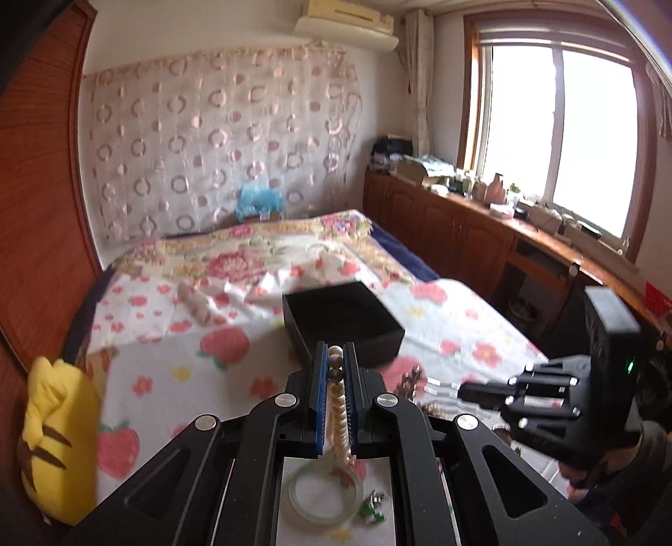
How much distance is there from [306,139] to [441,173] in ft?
3.570

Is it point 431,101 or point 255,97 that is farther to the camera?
point 431,101

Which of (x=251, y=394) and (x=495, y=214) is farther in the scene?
(x=495, y=214)

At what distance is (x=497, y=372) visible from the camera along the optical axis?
321mm

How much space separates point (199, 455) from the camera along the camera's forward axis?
50 millimetres

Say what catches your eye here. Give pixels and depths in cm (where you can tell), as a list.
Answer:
- black box [342,319]: 40.4 cm
- flowered cloth [168,378]: 27.9 cm
- yellow plush toy [59,437]

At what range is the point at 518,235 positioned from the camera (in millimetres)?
1089

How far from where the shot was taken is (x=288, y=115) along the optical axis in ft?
5.538

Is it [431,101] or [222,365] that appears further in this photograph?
[431,101]

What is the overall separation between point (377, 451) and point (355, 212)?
5.123 ft

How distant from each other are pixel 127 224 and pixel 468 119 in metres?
2.803

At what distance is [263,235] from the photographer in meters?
1.322

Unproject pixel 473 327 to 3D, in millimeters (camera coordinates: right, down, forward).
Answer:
(243, 74, 407)

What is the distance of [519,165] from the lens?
1.395 meters

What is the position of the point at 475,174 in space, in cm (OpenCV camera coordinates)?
(111.8, -88.9, 171.2)

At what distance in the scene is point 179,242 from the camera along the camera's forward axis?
46.72 inches

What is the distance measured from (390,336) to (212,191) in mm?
1960

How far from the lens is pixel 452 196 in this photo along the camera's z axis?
1.550 metres
